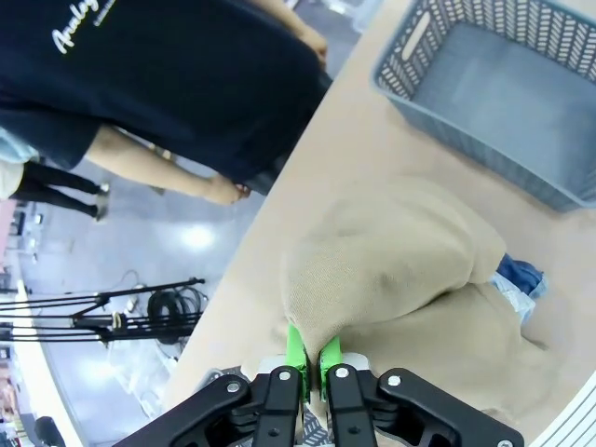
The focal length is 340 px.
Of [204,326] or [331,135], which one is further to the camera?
[204,326]

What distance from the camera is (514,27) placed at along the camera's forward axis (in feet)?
1.090

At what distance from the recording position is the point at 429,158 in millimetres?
450

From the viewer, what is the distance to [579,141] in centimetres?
33.1

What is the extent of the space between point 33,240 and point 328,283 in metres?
4.823

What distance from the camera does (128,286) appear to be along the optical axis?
2.193 metres

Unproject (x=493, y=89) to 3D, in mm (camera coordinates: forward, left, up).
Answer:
(402, -280, 194)

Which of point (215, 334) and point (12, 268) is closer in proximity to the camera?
point (215, 334)

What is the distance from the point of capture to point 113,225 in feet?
7.751

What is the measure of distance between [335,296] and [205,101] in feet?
1.553

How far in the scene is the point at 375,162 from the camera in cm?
49.2

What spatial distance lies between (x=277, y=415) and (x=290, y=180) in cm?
50.2

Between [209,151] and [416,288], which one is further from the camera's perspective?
[209,151]

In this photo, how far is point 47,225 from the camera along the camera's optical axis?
3304mm

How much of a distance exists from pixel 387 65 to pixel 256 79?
24.1 cm

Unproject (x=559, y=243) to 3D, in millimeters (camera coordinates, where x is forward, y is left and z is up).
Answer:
(348, -342, -24)

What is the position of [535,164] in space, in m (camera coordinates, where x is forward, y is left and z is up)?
(0.367, -0.315, 0.081)

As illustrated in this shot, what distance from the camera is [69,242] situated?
9.335 ft

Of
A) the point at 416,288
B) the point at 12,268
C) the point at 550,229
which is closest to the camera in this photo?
the point at 416,288

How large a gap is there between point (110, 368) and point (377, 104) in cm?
266.4

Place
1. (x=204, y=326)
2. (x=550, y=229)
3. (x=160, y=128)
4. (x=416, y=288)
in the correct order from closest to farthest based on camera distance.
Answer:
(x=416, y=288) → (x=550, y=229) → (x=160, y=128) → (x=204, y=326)

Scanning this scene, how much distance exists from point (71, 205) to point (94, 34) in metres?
2.460

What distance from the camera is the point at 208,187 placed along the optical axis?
0.685m
